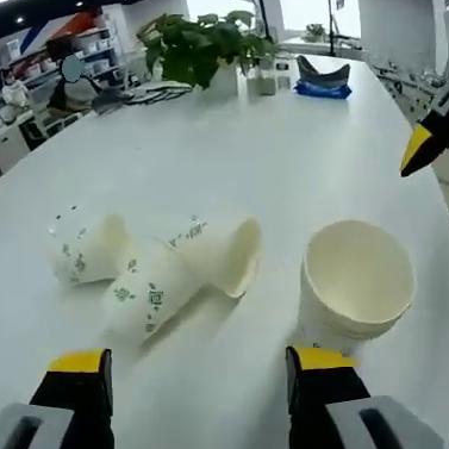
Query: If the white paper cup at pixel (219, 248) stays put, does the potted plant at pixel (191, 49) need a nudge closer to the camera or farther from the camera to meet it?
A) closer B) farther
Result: A
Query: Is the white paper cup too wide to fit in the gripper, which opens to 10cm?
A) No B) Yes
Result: A
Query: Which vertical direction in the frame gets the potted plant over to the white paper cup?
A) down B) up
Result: A
